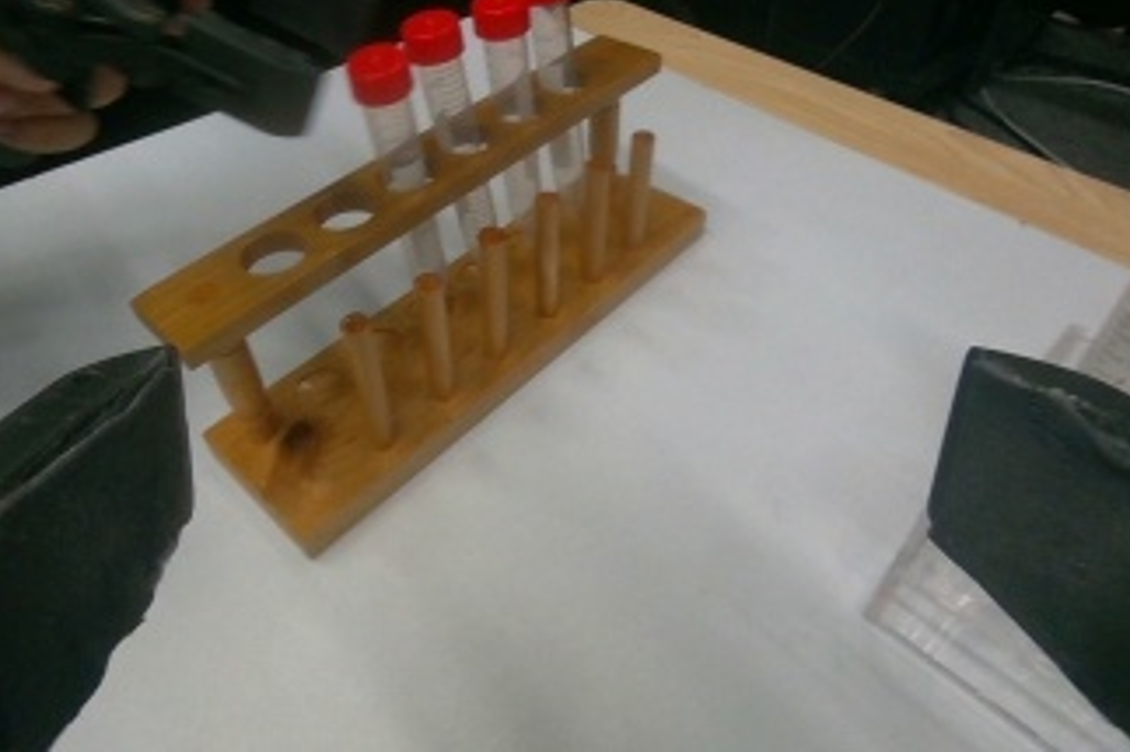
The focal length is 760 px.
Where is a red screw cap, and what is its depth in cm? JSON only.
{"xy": [376, 64], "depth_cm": 23.9}
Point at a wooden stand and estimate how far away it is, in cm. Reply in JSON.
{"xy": [327, 438], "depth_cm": 28.2}
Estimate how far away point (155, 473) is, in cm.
8.0
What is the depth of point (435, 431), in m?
0.28
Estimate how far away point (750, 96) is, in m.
0.51
